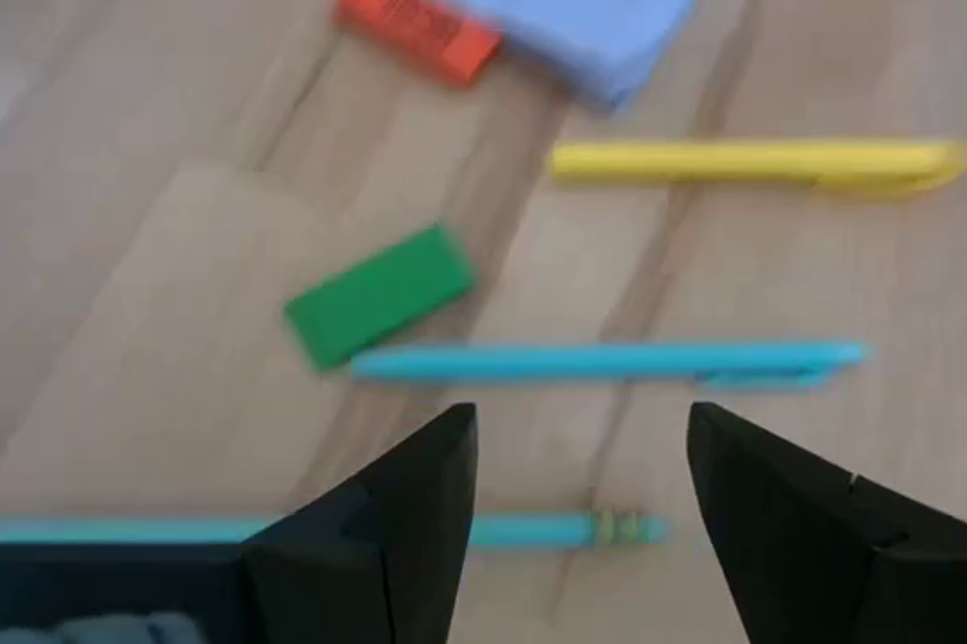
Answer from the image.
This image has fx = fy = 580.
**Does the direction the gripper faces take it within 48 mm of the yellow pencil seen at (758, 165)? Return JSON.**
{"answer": false}

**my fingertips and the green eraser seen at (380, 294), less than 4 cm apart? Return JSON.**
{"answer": false}

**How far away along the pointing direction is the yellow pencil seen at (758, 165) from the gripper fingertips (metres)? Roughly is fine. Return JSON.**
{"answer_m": 0.09}

